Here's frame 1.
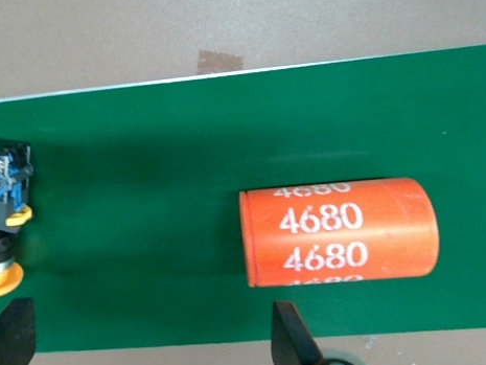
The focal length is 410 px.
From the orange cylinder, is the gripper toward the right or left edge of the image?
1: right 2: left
2

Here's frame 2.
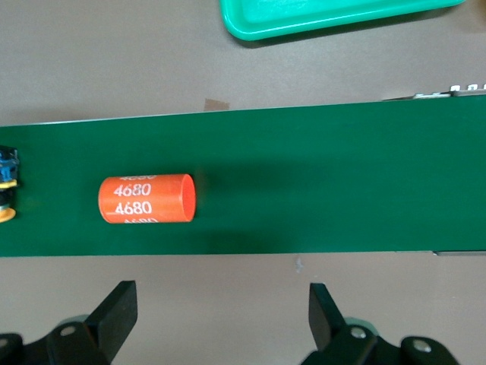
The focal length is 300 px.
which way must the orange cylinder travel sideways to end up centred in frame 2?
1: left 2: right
2

